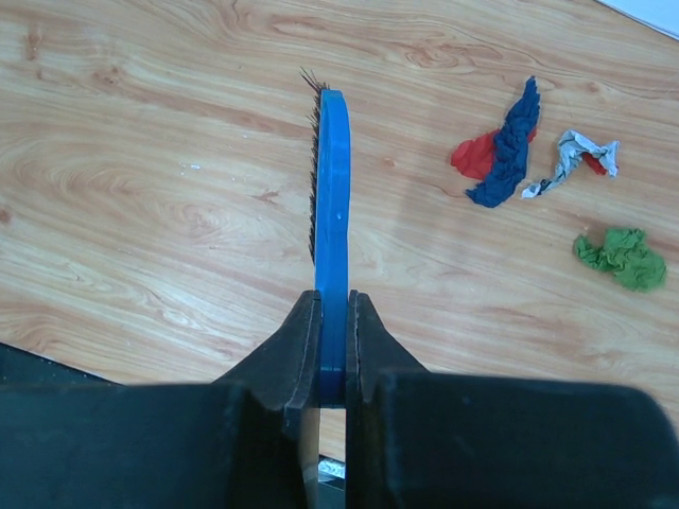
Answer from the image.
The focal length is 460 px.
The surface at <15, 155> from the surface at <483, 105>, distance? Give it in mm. 442 mm.
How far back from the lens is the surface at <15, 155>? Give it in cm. 43.2 cm.
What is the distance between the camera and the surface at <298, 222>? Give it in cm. 40.5 cm.
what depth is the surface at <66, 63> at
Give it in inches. 17.0 in.
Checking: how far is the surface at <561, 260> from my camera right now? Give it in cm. 38.3 cm.
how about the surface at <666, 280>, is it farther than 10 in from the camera Yes.
